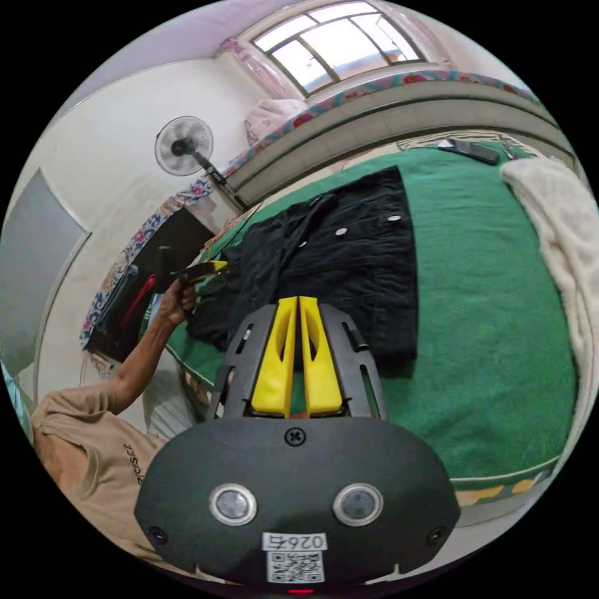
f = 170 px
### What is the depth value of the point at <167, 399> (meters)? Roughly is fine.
~0.42 m

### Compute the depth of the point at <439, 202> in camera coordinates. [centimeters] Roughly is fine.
~27 cm

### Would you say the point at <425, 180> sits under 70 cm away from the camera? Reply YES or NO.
YES

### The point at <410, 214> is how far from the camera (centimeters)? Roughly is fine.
~30 cm

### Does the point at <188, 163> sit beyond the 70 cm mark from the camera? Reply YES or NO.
YES

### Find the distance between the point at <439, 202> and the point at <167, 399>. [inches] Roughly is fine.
~37 in

